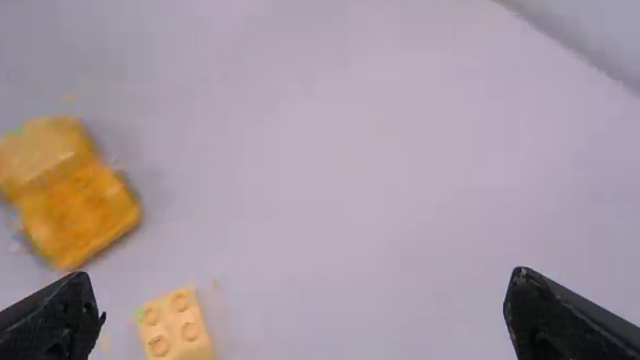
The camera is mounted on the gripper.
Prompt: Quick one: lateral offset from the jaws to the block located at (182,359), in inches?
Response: left by 2.4

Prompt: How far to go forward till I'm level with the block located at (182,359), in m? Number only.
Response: 0.074

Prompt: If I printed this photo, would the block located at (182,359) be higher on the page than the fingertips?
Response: no

